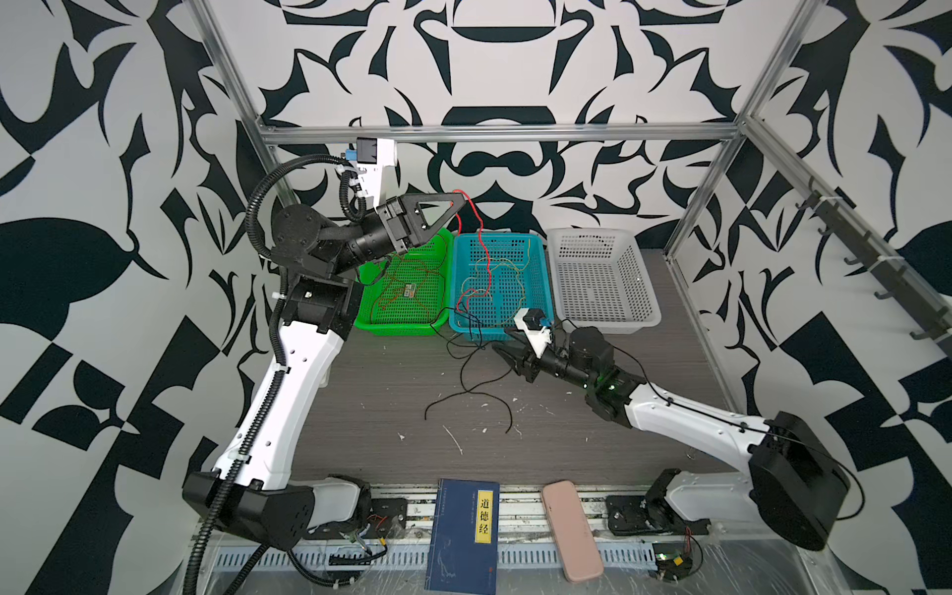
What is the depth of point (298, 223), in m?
0.411
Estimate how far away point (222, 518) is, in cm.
42.0
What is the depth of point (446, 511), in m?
0.755
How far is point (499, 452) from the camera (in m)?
0.841
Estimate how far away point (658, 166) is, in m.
1.062
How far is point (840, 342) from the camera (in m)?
0.700
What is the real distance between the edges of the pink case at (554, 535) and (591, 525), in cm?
7.3
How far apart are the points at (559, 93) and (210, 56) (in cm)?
77.7
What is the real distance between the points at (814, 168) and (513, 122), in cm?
64.8
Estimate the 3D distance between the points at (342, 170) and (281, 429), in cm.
30.9
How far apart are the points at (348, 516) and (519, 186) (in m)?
0.902
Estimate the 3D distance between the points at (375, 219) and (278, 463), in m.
0.298
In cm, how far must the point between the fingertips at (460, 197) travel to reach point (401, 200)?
7.8
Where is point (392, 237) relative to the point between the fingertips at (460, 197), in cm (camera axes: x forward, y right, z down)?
-4.1, -8.1, 5.8
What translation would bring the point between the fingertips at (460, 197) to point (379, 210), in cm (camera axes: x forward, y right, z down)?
-4.9, -9.5, 2.8
